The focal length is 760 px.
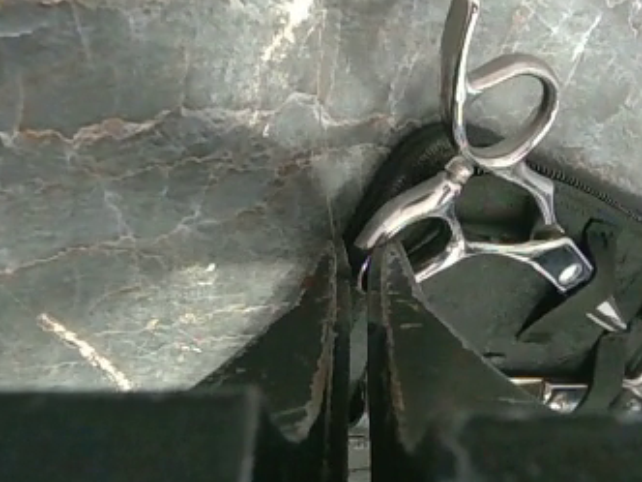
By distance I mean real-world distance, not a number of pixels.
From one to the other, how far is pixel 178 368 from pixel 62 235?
42 mm

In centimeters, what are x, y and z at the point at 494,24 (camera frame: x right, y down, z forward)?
(3.5, -4.4, 14.9)

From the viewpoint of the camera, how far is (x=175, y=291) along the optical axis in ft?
0.46

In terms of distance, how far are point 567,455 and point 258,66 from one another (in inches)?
3.96

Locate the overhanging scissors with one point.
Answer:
(486, 182)

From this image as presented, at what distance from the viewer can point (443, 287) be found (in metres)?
0.18

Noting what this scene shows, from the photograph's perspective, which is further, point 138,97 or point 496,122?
point 496,122

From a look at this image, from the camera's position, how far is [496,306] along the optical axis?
199mm

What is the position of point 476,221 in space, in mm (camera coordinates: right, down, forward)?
(36, -5, 176)

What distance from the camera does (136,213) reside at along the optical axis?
0.414 feet

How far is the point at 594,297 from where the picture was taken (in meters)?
0.21

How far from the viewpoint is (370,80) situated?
139 mm

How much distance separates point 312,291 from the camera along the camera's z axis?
0.12 metres

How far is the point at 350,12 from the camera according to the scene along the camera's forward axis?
0.420 feet

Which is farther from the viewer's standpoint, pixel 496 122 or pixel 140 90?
pixel 496 122

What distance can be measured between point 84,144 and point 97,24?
19 millimetres

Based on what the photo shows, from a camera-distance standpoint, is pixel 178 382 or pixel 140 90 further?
pixel 178 382

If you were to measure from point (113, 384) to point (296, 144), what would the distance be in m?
0.06
